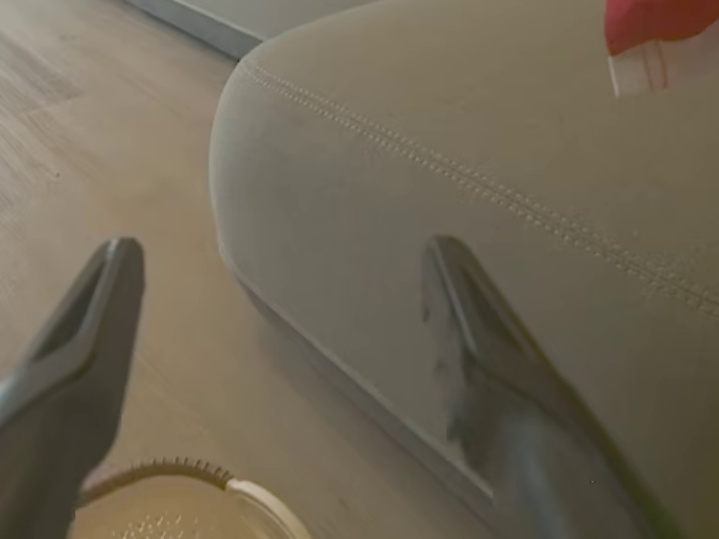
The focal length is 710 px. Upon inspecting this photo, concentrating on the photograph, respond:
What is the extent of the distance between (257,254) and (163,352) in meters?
0.207

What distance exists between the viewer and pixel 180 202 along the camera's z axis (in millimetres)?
1048

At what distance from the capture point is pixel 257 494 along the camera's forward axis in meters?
0.483

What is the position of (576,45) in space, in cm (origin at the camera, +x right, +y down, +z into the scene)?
(17.0, -17.6, 55.9)

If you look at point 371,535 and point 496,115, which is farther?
point 371,535

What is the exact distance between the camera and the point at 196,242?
968mm

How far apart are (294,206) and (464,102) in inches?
6.81

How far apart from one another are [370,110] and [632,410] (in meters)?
0.270

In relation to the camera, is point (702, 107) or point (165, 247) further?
point (165, 247)

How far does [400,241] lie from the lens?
1.699 ft

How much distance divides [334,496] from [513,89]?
39.7cm

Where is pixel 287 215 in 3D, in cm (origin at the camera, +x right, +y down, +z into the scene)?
(-6.3, -4.7, 61.6)

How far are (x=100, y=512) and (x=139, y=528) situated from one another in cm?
3.8

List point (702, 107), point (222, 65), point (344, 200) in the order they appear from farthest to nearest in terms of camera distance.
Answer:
point (222, 65)
point (344, 200)
point (702, 107)

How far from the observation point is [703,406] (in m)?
0.400

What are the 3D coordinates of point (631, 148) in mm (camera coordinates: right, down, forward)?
(171, -77, 460)

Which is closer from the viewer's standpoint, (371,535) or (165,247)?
(371,535)

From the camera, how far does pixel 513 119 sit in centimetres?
49.3

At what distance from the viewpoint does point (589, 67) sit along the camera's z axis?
20.91 inches

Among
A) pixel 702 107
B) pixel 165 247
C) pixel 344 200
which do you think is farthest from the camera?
pixel 165 247

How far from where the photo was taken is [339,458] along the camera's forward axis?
2.338ft

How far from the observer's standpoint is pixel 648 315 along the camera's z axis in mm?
406

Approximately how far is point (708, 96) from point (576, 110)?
0.300 feet
